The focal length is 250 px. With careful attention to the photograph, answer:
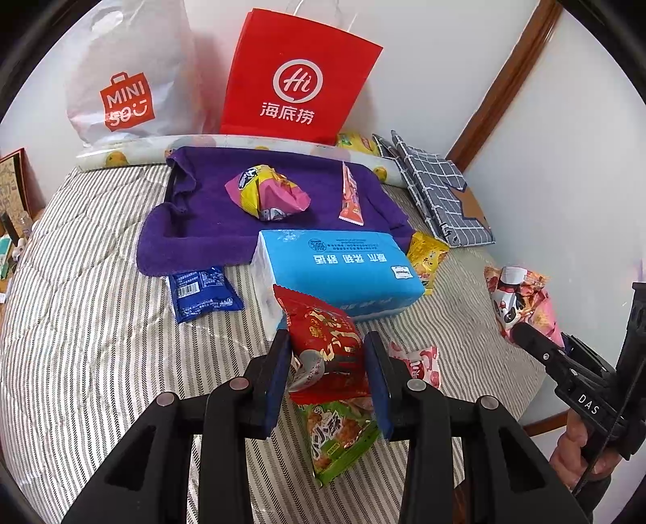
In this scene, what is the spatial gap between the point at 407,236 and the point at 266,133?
12.17 inches

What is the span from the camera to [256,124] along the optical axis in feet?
1.22

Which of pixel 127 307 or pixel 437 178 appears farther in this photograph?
pixel 437 178

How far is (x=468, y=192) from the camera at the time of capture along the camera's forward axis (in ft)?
1.91

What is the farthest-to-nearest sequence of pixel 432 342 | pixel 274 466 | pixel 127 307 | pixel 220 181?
1. pixel 220 181
2. pixel 432 342
3. pixel 127 307
4. pixel 274 466

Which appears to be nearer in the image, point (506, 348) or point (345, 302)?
point (345, 302)

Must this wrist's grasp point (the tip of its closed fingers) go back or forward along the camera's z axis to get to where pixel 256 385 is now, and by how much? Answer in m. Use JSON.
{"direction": "back", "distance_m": 0.056}

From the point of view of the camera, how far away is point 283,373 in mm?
95

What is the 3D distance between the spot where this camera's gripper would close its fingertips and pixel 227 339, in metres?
0.11

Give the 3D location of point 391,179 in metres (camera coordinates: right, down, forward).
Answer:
(0.139, -0.206, 0.503)

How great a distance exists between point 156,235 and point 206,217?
0.09m

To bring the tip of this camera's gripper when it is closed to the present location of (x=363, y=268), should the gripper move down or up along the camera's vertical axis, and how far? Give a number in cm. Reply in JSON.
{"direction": "up", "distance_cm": 4.0}

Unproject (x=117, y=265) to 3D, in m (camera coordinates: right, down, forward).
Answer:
(-0.221, -0.010, 0.191)

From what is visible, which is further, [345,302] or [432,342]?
[432,342]

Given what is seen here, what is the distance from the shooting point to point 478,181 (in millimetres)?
642

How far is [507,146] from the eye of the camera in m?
0.52

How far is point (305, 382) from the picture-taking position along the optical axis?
99mm

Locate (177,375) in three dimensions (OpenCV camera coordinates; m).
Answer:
(-0.121, 0.081, 0.161)

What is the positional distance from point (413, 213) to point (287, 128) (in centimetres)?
30.4

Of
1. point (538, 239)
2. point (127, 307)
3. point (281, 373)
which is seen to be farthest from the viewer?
point (538, 239)

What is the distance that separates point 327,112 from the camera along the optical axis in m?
0.39

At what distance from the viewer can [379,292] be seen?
21.9 cm

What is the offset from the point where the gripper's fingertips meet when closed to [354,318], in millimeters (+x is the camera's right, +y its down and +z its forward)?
(25, 8, 105)

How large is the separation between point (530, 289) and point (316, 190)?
0.33 metres

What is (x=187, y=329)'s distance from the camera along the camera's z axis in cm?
18.9

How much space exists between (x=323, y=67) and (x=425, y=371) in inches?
18.24

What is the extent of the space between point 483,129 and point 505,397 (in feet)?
2.42
